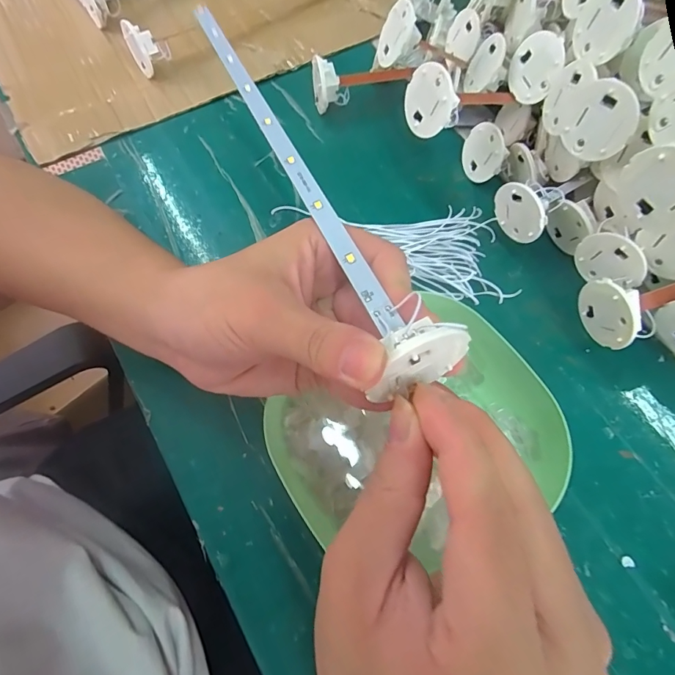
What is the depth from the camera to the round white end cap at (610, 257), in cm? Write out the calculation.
Edge pixels: (573, 260), (646, 260)
Actual span across the view ≈ 4.2 cm
Span in pixels = 646 − 573 = 73 px
Focal length ≈ 410 px
Distance from the camera = focal length × actual span / span in pixels = 410 × 4.2 / 73 = 23.6 cm
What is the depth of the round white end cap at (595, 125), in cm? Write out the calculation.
Edge pixels: (600, 79), (600, 161)
Actual span across the view ≈ 4.4 cm
Span in pixels = 161 − 79 = 82 px
Distance from the camera = focal length × actual span / span in pixels = 410 × 4.4 / 82 = 22.0 cm
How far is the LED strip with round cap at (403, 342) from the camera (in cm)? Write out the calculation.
Edge pixels: (205, 7), (384, 403)
Actual span across the view ≈ 21.2 cm
Span in pixels = √((384 − 205)² + (403 − 7)²) = 435 px
Distance from the camera = focal length × actual span / span in pixels = 410 × 21.2 / 435 = 20.0 cm
